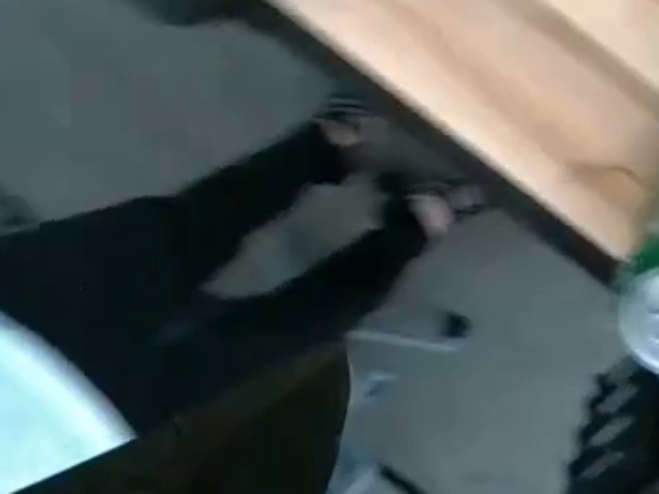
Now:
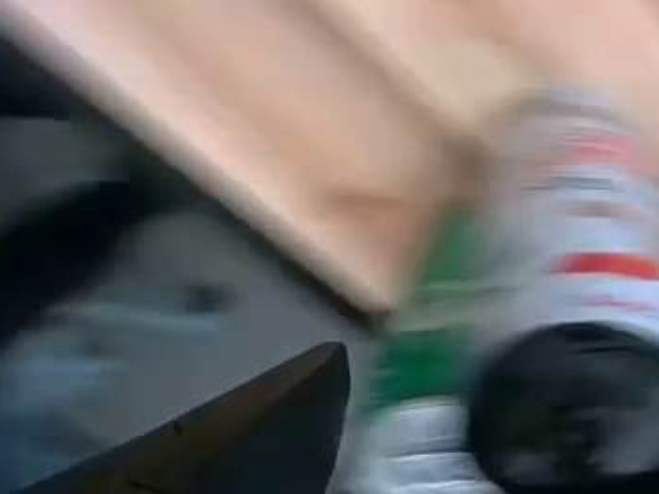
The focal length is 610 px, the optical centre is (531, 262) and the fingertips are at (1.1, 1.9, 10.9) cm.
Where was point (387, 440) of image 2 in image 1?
[640, 308]
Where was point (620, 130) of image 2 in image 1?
out of view
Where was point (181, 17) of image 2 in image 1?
[471, 54]
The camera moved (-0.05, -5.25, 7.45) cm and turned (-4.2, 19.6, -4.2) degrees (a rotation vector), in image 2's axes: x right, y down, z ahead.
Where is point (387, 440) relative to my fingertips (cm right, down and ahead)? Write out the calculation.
In image 1: (640, 308)
Lens distortion: small
Corrected for the turn = (640, 308) rotated by (4.2, -19.6, 4.2) degrees = (427, 263)
Parallax in y = 263 - 440 = -177 px
Pixels from centre = 263 - 262 = 1 px
Depth = (focal length · move down - pixels from centre · move ahead) / parallax = (610 · (-5.25) - 1 · 7.45) / (-177) = (-3202.5 - 7.45) / (-177) = -3209.95 / (-177) = 18.1 cm
Right of the camera = (x - centre x) · depth / focal length = (387 - 531) · 18.1 / 610 = -4.3 cm
Down from the camera = (y - centre y) · depth / focal length = (440 - 262) · 18.1 / 610 = 5.3 cm
From the fingertips = (right, down, depth) - fingertips = (-4.3, 5.3, 18.1) - (1.1, 1.9, 10.9) = (-5.4, 3.4, 7.2) cm
Would closing now pinch that exact spot? no
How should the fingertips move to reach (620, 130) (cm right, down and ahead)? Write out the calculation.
In image 1: out of view, so can't triangulate
Depth by eye ≈ 23.6 cm
Right of the camera = (x - centre x) · depth / focal length = (620 - 531) · 23.6 / 610 = 3.4 cm
Down from the camera = (y - centre y) · depth / focal length = (130 - 262) · 23.6 / 610 = -5.1 cm
From the fingertips = (right, down, depth) - fingertips = (3.4, -5.1, 23.6) - (1.1, 1.9, 10.9) = (2.3, -7.0, 12.7) cm
Would closing now pinch that exact spot? no
